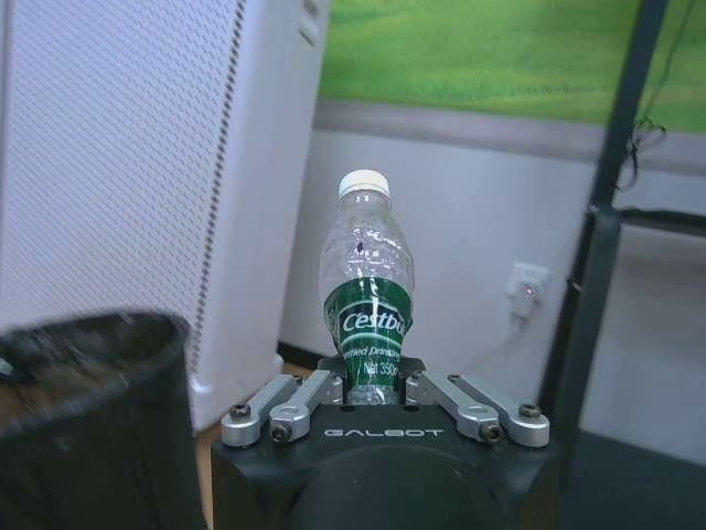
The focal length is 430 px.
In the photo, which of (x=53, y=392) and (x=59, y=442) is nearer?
(x=59, y=442)

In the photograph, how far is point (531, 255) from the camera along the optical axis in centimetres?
102.9

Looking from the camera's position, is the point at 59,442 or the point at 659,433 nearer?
the point at 59,442

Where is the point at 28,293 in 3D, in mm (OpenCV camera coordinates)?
(-663, 50, 887)

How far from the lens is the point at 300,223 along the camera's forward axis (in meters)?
1.230

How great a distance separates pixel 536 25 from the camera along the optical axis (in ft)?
3.198

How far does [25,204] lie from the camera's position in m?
0.858

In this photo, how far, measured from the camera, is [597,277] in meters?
0.743

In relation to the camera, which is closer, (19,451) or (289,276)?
(19,451)

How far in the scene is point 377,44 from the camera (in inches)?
43.49

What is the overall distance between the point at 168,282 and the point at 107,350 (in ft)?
1.082

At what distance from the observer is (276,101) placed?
771 mm

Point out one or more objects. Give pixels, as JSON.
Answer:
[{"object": "bottle", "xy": [366, 289]}]

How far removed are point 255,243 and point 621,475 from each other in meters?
0.836

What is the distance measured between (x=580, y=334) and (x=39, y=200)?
1051 mm

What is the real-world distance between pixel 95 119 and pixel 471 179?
81.5cm

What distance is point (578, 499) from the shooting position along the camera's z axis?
2.396 ft

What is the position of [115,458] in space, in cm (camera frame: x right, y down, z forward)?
(-16.1, 13.1, 29.7)
